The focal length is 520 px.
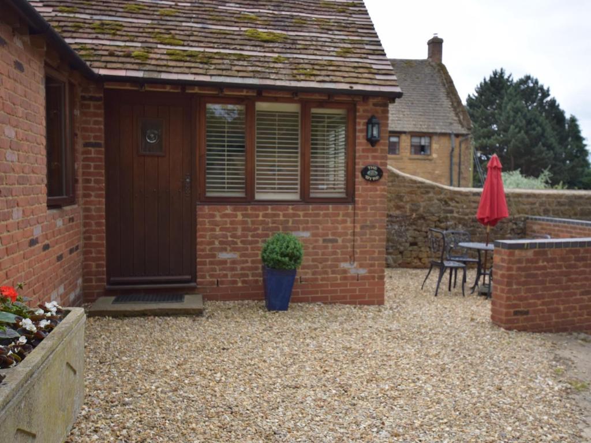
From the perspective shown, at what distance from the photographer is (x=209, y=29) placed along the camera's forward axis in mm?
7062

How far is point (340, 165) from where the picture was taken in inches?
279

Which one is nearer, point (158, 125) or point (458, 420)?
point (458, 420)

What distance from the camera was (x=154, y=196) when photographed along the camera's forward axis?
6.57 metres

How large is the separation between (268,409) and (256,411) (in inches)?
3.6

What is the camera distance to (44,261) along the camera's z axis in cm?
480

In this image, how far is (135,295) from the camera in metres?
6.52

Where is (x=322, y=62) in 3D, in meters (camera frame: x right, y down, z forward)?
(0.36, -2.13, 6.91)

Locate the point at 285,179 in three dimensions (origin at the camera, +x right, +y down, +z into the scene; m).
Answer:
(-0.14, -0.57, 6.97)

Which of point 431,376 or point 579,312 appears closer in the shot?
point 431,376

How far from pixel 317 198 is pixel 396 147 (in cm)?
1842

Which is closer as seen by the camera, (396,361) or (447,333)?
(396,361)

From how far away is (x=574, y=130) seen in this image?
3816cm

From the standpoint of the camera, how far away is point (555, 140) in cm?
3644

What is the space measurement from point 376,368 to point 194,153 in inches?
142

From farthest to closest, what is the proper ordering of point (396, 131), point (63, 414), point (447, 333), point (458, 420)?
point (396, 131), point (447, 333), point (458, 420), point (63, 414)

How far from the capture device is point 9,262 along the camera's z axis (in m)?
3.92

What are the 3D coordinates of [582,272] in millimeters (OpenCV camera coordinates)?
(3521, 626, 6320)

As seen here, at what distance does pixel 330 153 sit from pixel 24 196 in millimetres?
4013

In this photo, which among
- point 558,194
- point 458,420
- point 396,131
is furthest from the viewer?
point 396,131

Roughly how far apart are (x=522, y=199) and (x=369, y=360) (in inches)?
309

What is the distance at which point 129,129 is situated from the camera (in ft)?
21.2

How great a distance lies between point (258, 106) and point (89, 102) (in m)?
2.09
